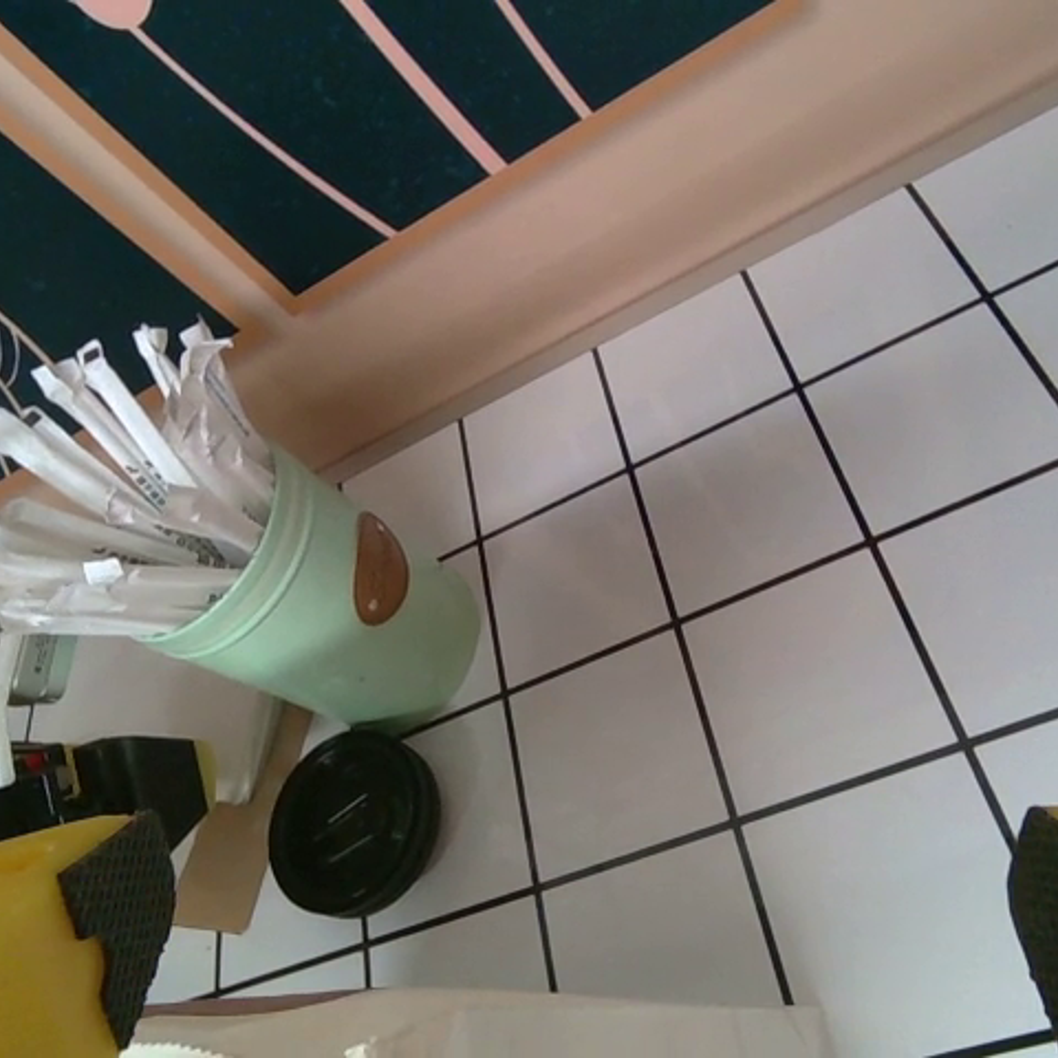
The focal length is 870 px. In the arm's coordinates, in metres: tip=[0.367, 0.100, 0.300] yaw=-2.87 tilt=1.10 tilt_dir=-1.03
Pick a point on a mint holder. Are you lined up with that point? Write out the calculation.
Mint holder: at (316, 620)
Where the gripper would land if it went straight down: (962, 1013)
Offset right in the picture ≈ -0.219 m
Offset up in the picture ≈ 0.158 m
Picture right, in the arm's axes = (cos(yaw), sin(yaw)) = (cos(-2.87), sin(-2.87)) = (-0.963, -0.268)
Picture up, in the arm's axes = (-sin(yaw), cos(yaw)) = (0.268, -0.963)
Move = offset right * picture right + offset up * picture up = -0.219 * (-0.963, -0.268) + 0.158 * (0.268, -0.963) = (0.253, -0.093) m
Target = tip + move = (0.367, 0.100) + (0.253, -0.093) = (0.620, 0.007) m
Distance to move = sqrt(0.253^2 + (-0.093)^2) = 0.270 m
Lined up (within 0.02 m)? 0.270 >= 0.02, so no
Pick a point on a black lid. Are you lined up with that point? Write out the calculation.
Black lid: at (353, 823)
Where the gripper would land if it went straight down: (962, 1013)
Offset right in the picture ≈ -0.269 m
Offset up in the picture ≈ 0.097 m
Picture right, in the arm's axes = (cos(yaw), sin(yaw)) = (cos(-2.87), sin(-2.87)) = (-0.963, -0.268)
Picture up, in the arm's axes = (-sin(yaw), cos(yaw)) = (0.268, -0.963)
Move = offset right * picture right + offset up * picture up = -0.269 * (-0.963, -0.268) + 0.097 * (0.268, -0.963) = (0.285, -0.021) m
Target = tip + move = (0.367, 0.100) + (0.285, -0.021) = (0.652, 0.079) m
Distance to move = sqrt(0.285^2 + (-0.021)^2) = 0.286 m
Lined up (within 0.02 m)? 0.286 >= 0.02, so no
